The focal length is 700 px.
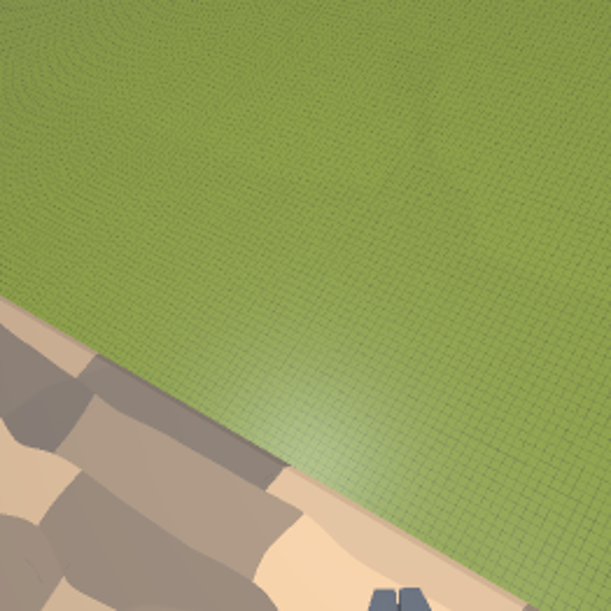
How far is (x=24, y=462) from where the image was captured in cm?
25.9

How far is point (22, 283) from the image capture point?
1.269 meters

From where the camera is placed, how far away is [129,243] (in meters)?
1.243

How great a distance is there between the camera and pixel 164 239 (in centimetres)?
122.6

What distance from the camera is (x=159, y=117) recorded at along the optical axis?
137.6 centimetres

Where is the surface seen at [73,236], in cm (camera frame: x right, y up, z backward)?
(-41.5, 11.9, -128.9)

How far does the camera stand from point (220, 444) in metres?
0.240

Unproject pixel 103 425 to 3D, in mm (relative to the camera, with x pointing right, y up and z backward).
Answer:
(-74, -45, -257)

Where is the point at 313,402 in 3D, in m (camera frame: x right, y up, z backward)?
(0.012, -0.142, -0.997)

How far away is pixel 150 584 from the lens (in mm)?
223

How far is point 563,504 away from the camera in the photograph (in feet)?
2.734

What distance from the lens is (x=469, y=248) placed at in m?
1.048
